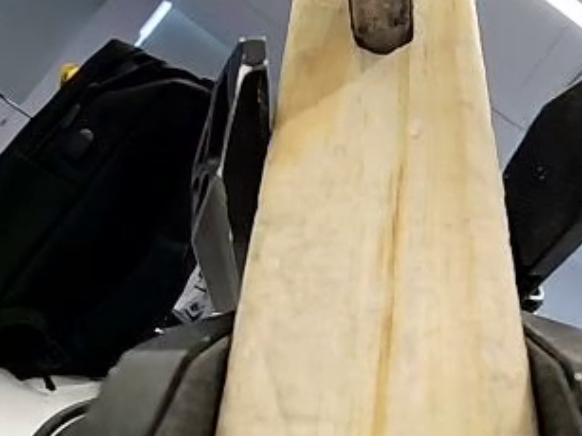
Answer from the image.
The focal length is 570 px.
### Give an estimate of the distance between the point at (x=78, y=141) and the point at (x=345, y=226).
A. 0.738 m
B. 0.503 m
A

### Give an estimate of the distance between the point at (x=340, y=213) and the point at (x=289, y=345).
0.024 m

### Give an estimate of the distance between the point at (x=408, y=8) and the point at (x=366, y=63).
A. 0.013 m
B. 0.056 m
C. 0.027 m
A

